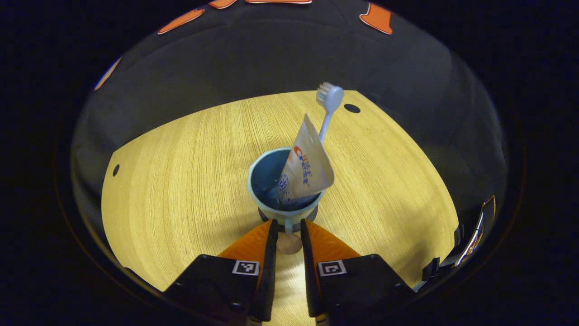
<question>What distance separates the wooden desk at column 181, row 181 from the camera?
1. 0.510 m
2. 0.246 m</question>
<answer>2</answer>
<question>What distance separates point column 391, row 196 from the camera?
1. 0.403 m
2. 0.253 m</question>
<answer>2</answer>
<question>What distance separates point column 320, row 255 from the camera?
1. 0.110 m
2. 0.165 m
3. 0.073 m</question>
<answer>3</answer>
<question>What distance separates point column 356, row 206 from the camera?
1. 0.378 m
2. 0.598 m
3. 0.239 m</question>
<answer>3</answer>
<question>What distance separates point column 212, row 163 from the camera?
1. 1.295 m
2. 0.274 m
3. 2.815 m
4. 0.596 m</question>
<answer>2</answer>
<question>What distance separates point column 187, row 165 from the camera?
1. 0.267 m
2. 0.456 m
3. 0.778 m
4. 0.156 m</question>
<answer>1</answer>
